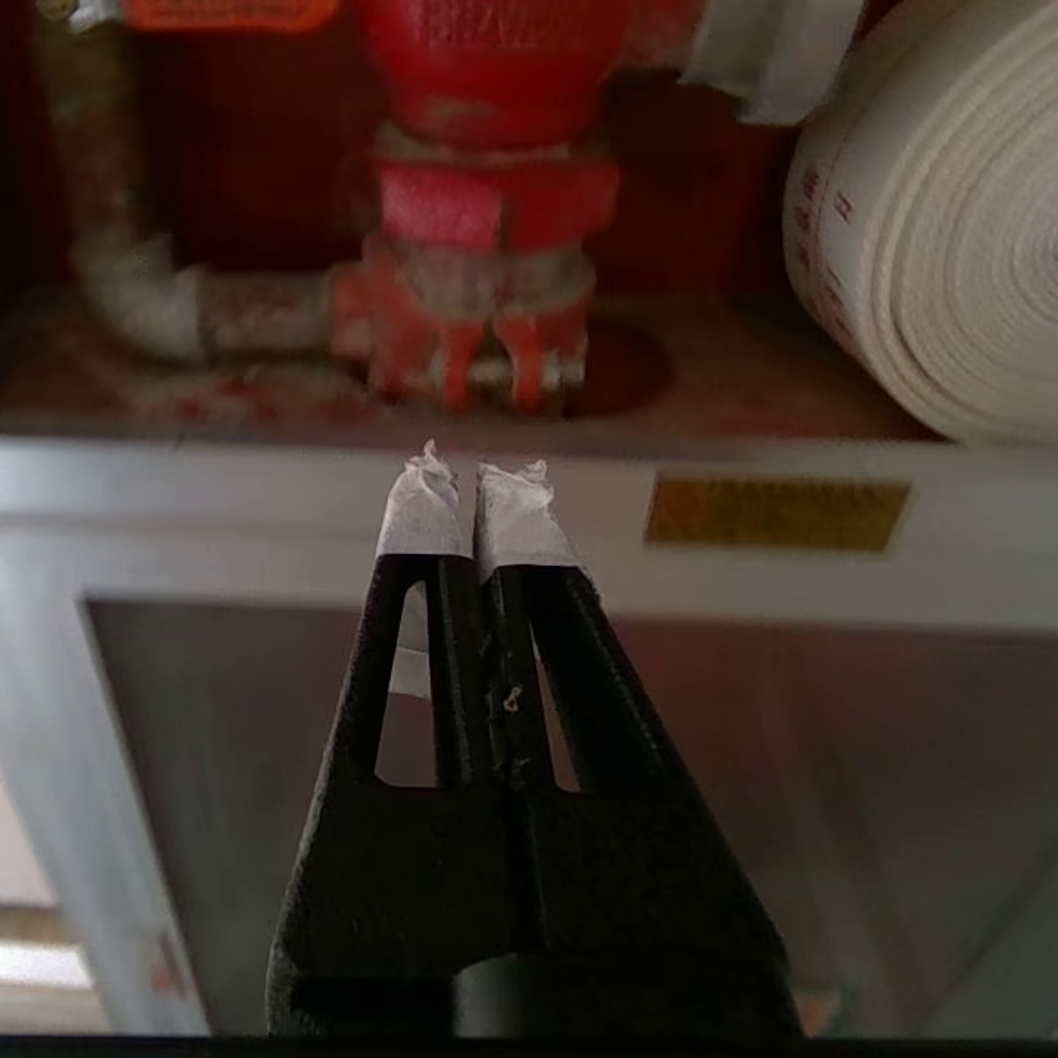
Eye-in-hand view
Please, the length of the yellow label at <775, 512>? Round it. Roughly 9 centimetres at its longest.
